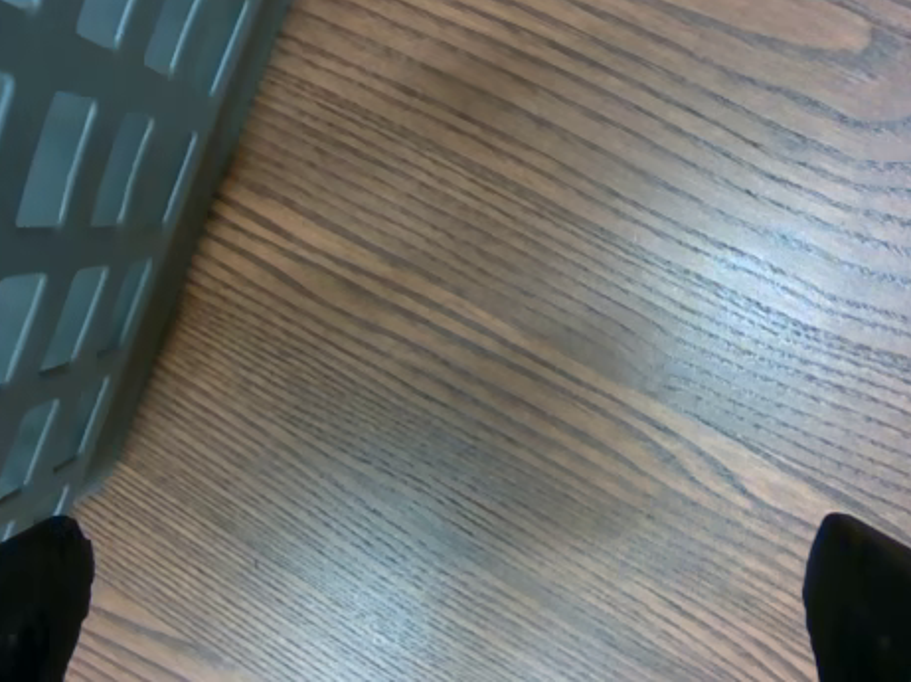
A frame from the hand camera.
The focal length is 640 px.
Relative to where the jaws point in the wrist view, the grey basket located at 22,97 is 60 mm up.
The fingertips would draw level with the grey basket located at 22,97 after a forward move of 42 mm.
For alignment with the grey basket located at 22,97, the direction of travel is left.
